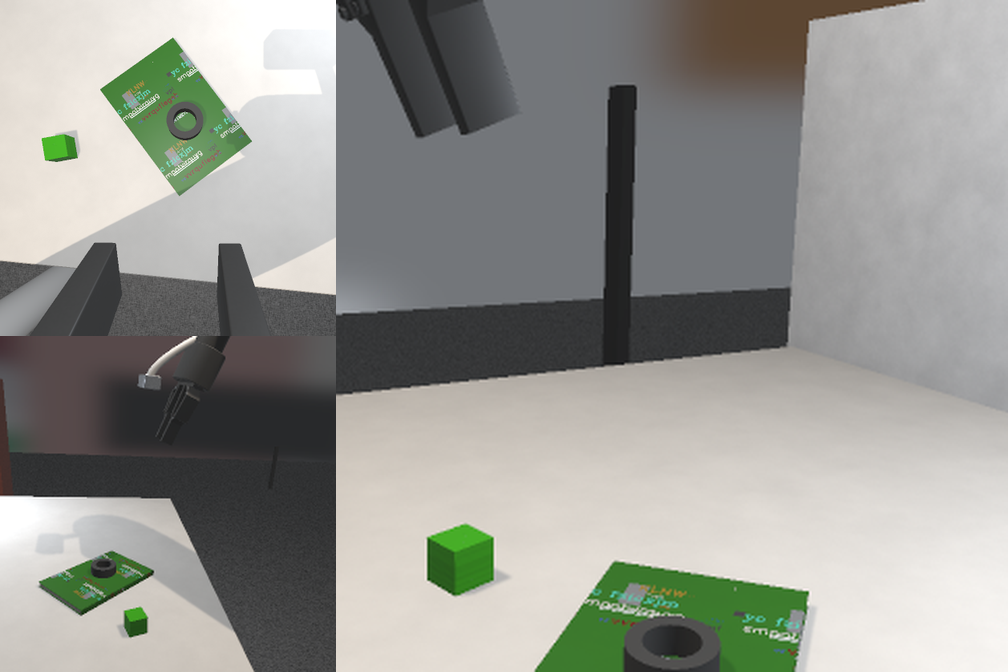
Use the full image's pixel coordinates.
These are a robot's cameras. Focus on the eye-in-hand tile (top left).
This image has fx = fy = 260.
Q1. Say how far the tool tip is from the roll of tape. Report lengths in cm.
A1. 29.3 centimetres

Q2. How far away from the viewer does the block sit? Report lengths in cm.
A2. 34.5 centimetres

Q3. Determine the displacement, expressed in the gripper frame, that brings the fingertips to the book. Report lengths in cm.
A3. left 5.7 centimetres, then up 2.4 centimetres, then forward 30.8 centimetres

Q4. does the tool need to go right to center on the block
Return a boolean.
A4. false

